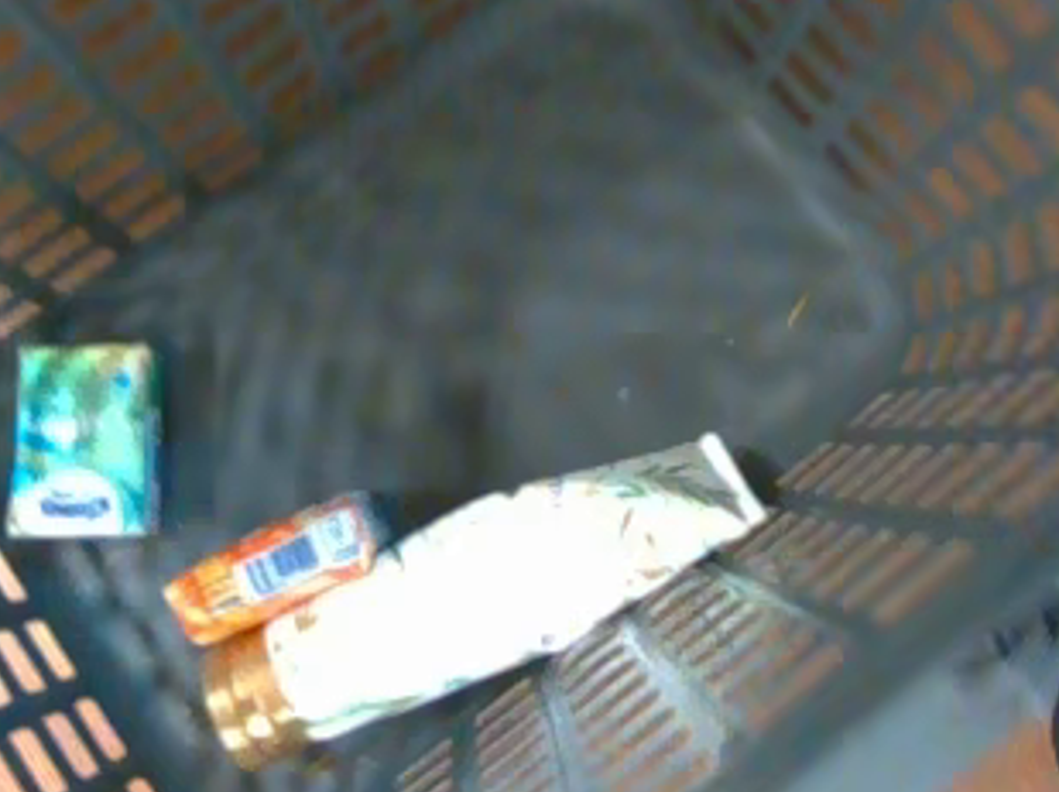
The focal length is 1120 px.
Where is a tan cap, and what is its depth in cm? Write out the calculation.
Location: (251, 714)
Opposite edges: (224, 644), (273, 761)
Size in the image = √((273 - 224)² + (761 - 644)²) = 127 px
Real size ≈ 4.5 cm
Depth = focal length × real size / size in the image = 1120 × 4.5 / 127 = 39.7 cm
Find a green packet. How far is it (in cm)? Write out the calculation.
Location: (90, 389)
Opposite edges: (83, 348), (83, 536)
Size in the image = 536 - 348 = 188 px
Real size ≈ 7.2 cm
Depth = focal length × real size / size in the image = 1120 × 7.2 / 188 = 42.9 cm
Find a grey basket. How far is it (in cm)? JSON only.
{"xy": [608, 63], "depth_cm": 47.9}
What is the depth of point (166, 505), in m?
0.439
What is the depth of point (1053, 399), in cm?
28.8
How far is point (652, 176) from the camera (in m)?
0.467
